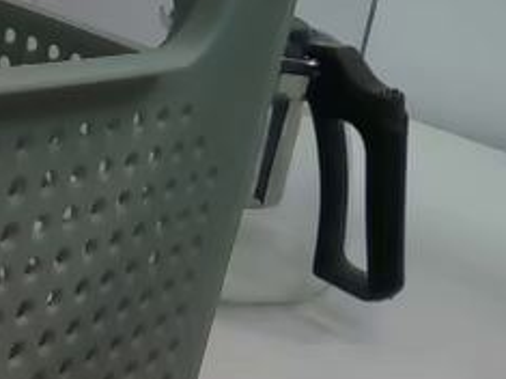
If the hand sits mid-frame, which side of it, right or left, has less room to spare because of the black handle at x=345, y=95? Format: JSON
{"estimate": "right"}
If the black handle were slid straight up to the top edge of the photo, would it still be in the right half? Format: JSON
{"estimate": "yes"}
